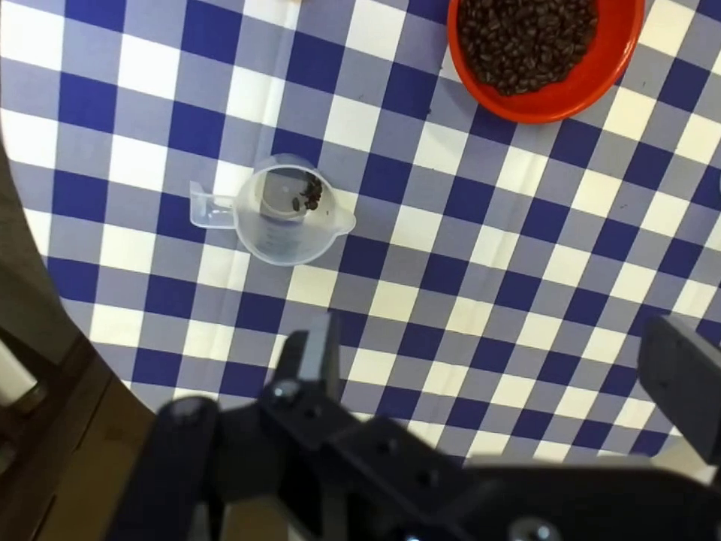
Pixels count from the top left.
is pixel column 276, row 502 more distant from the lens than pixel column 516, row 31
1. No
2. Yes
1.
Tell me which of pixel column 108, row 303 and pixel column 434, row 393 is more distant from the lens.
1. pixel column 434, row 393
2. pixel column 108, row 303
1.
Give the depth of pixel column 485, row 143 relative to the camera.
1. 22.4 cm
2. 34.0 cm
3. 51.7 cm
3.
Give the depth of pixel column 278, row 341 relative to the camera.
1. 57.2 cm
2. 35.0 cm
1.
I want to know how far pixel column 689, row 275 is from the camera.
1. 505.8 cm
2. 60.8 cm
3. 249.6 cm
4. 123.1 cm
2.
